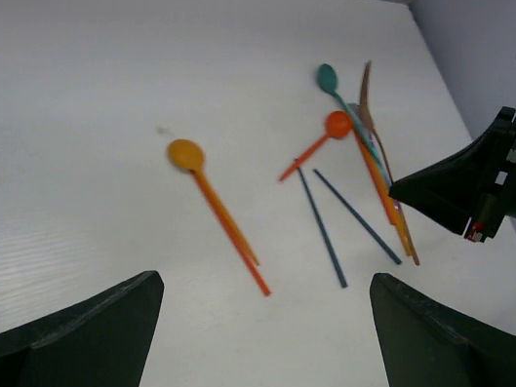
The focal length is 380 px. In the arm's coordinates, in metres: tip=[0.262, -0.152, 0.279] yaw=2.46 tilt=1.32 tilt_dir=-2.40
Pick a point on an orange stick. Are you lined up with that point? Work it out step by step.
Orange stick: at (219, 211)
Going straight down, the gripper lands at: (141, 346)
Offset right in the picture ~ 0.065 m
Offset up in the picture ~ 0.156 m
Picture right, in the arm's axes = (cos(yaw), sin(yaw)) = (cos(2.46), sin(2.46)) = (-0.777, 0.630)
Picture up, in the arm's axes = (-sin(yaw), cos(yaw)) = (-0.630, -0.777)
Move = offset right * picture right + offset up * picture up = 0.065 * (-0.777, 0.630) + 0.156 * (-0.630, -0.777) = (-0.149, -0.080) m
Target = tip + move = (0.262, -0.152) + (-0.149, -0.080) = (0.113, -0.232) m
Distance to move = sqrt((-0.149)**2 + (-0.080)**2) = 0.169 m
Lined up (within 0.02 m)? 0.169 >= 0.02, so no
